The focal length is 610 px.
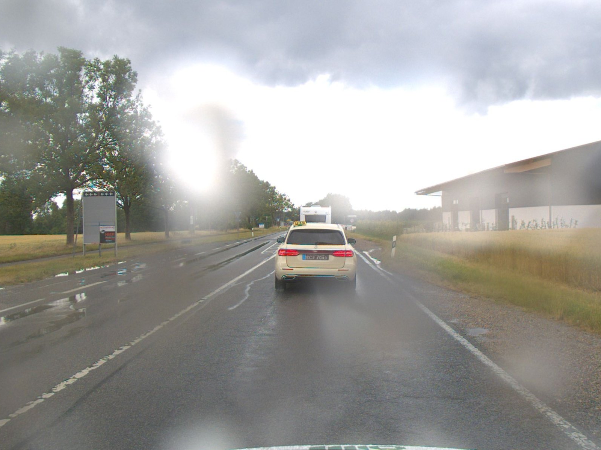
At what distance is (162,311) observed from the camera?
1054 centimetres

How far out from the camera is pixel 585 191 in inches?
2417

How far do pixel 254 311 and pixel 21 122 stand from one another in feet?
75.7

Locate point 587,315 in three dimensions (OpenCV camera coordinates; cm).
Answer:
(466, 141, 967)

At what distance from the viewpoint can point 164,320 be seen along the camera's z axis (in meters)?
9.46

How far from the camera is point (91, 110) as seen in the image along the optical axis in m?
41.4

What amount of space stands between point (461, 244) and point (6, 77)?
22907 millimetres

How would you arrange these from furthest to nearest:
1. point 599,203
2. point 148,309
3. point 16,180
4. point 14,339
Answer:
point 599,203 → point 16,180 → point 148,309 → point 14,339

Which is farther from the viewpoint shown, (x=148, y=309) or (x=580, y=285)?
(x=580, y=285)

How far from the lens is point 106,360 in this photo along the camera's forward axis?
22.3 feet

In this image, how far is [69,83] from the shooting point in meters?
42.4

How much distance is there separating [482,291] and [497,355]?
6708 mm

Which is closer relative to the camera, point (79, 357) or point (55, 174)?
point (79, 357)

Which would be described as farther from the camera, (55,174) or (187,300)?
(55,174)

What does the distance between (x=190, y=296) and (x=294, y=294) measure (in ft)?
7.05

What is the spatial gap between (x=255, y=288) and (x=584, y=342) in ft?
25.2

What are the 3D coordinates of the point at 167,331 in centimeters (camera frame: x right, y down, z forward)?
(-188, 144, 869)

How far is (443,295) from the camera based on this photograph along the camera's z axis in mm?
13154

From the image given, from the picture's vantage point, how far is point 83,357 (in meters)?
7.06

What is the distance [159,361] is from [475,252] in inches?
902

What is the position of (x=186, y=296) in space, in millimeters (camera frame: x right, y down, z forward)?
(-2346, 1410, 12608)

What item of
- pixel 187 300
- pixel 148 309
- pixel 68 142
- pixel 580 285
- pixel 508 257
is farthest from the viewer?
pixel 68 142

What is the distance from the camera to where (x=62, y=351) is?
745 cm
